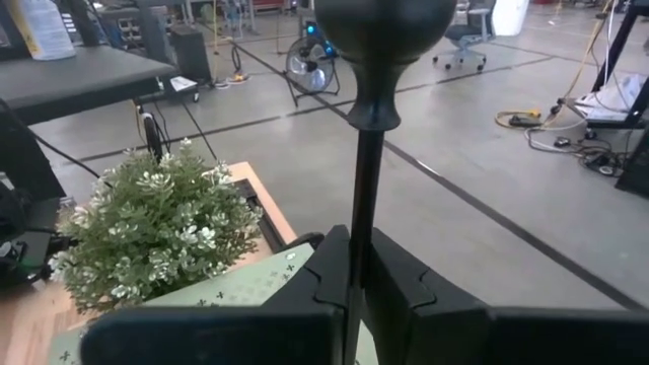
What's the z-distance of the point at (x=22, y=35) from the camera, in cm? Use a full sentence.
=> The distance from the camera to the point at (x=22, y=35) is 89.7cm.
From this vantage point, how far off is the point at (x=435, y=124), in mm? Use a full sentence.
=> The distance from the camera to the point at (x=435, y=124) is 2832mm.
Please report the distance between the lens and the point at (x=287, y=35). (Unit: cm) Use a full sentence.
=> Along the camera's viewing axis, the point at (x=287, y=35) is 506.8cm out.
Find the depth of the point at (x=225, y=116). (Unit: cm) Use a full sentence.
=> The point at (x=225, y=116) is at a depth of 302.9cm.
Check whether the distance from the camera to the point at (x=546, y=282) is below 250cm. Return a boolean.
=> True
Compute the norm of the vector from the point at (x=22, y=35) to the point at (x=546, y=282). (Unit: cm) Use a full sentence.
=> The Euclidean distance from the point at (x=22, y=35) to the point at (x=546, y=282) measures 206.5cm.
